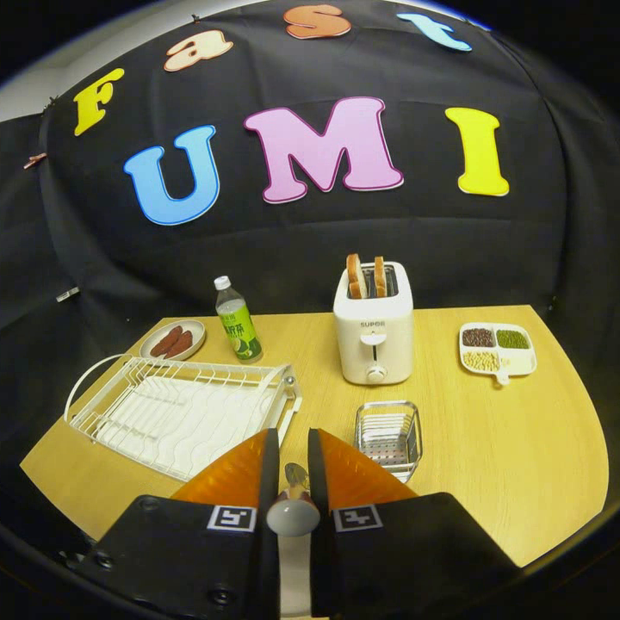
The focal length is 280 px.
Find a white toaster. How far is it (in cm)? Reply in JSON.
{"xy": [374, 325], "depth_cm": 38.7}
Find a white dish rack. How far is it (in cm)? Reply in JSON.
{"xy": [182, 413], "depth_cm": 46.6}
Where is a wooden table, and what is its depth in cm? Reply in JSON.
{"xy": [514, 448], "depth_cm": 26.7}
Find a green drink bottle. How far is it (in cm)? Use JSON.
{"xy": [237, 320], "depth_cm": 52.7}
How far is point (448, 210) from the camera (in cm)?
58.4
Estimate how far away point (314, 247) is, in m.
0.701
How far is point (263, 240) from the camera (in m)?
0.711
